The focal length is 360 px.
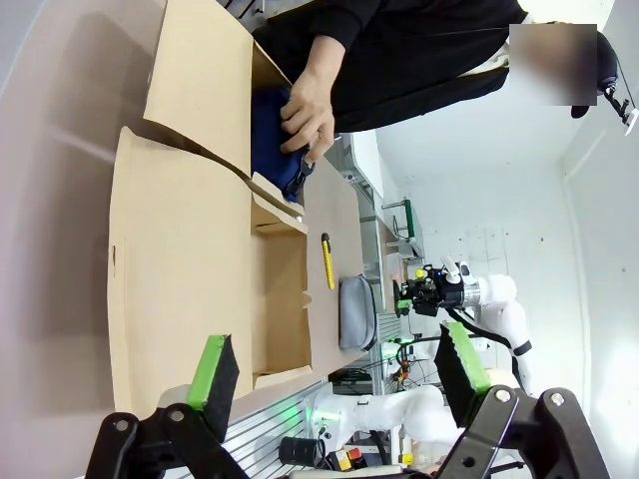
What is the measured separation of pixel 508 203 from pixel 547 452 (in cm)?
367.1

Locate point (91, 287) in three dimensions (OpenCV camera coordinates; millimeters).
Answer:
(-217, 41, 296)

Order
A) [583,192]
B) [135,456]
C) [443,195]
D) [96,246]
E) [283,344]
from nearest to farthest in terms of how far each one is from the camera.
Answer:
1. [135,456]
2. [96,246]
3. [283,344]
4. [583,192]
5. [443,195]

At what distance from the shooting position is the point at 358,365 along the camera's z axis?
2.081 m

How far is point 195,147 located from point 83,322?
0.212 meters

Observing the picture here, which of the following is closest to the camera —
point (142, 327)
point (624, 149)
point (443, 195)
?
point (142, 327)

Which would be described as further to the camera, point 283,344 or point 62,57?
point 283,344

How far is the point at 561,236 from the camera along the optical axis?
2.943 metres

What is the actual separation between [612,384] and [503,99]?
2.522 meters

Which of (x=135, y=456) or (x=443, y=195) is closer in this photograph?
(x=135, y=456)

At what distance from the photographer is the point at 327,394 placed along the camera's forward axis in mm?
1111

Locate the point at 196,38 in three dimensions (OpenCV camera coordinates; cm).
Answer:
(-13.9, -23.2, 34.6)

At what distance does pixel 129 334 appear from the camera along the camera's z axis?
0.242 m

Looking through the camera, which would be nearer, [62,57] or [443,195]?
[62,57]

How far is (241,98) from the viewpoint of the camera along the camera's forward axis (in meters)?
0.439

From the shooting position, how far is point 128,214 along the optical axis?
0.263 m

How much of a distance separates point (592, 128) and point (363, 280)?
2.904 m

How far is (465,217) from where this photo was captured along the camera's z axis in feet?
11.119

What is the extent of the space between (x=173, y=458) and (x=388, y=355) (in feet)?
7.125

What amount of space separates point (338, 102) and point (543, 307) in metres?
3.059

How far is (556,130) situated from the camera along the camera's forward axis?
8.725ft

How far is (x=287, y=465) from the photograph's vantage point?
0.837m

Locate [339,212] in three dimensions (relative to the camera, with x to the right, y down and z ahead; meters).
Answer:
(0.062, -0.099, 1.088)
